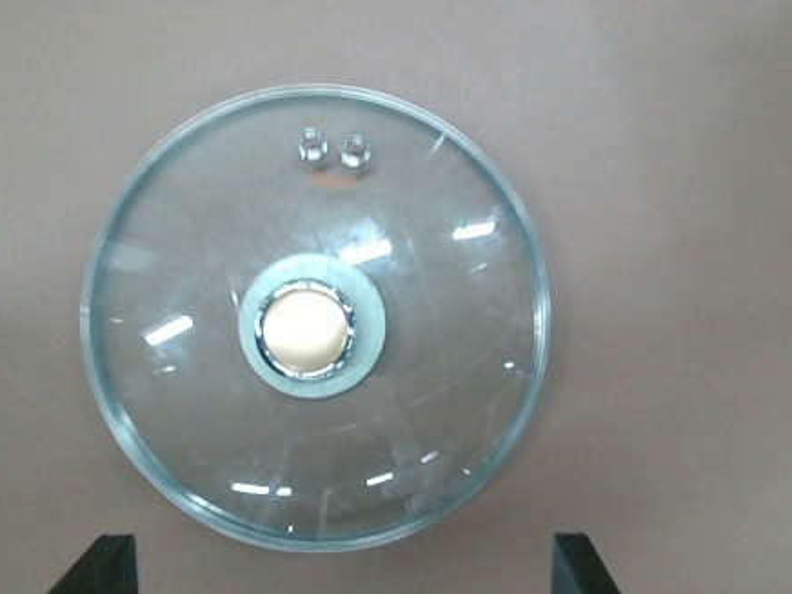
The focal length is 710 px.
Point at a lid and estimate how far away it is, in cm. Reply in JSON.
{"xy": [318, 304], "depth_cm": 31.9}
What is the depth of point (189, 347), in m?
0.37
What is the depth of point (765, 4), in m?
0.37
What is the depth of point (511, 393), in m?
0.37
